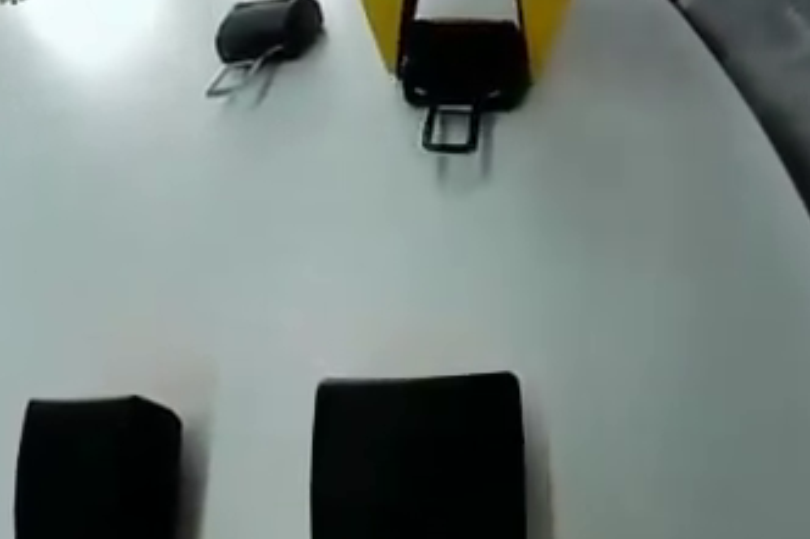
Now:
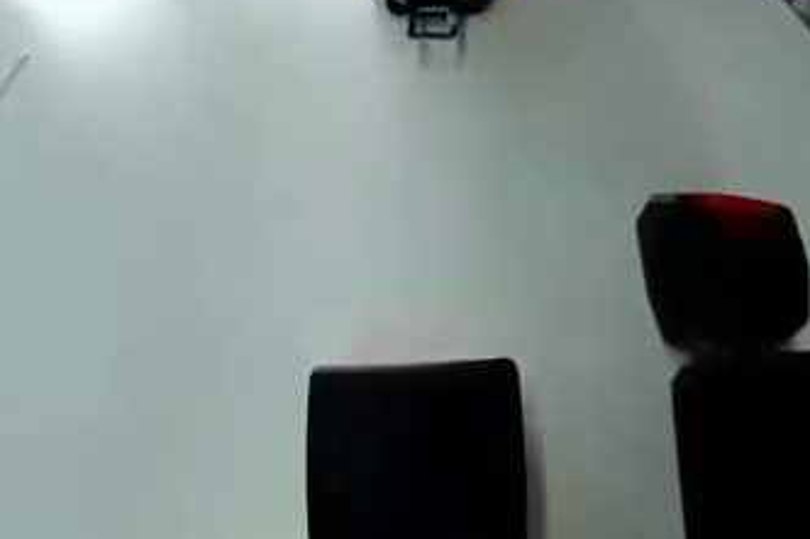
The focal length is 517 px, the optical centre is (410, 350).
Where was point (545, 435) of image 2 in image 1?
[214, 462]
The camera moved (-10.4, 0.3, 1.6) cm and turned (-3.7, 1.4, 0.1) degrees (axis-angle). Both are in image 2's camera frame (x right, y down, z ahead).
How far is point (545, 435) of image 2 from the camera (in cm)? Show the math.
Match in image 1: (214, 462)
Lens distortion: too large to triangulate
Estimated depth ~ 14.0 cm
